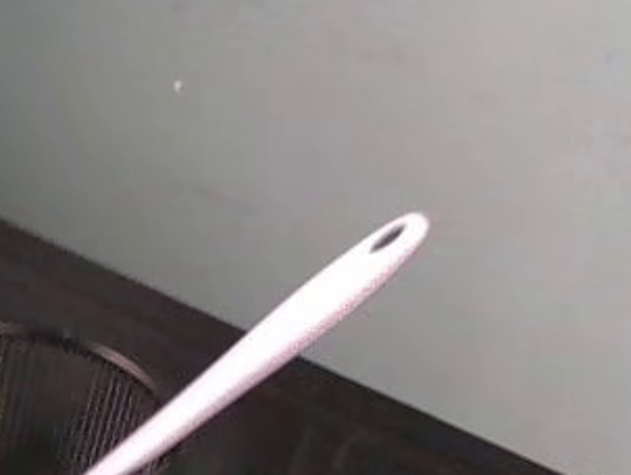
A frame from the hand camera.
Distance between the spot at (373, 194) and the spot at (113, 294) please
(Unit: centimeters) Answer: 34.2
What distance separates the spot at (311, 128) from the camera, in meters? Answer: 0.758
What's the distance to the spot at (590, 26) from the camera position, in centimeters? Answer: 66.7
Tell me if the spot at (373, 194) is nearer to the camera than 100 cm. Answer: yes
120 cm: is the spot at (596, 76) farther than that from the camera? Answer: no
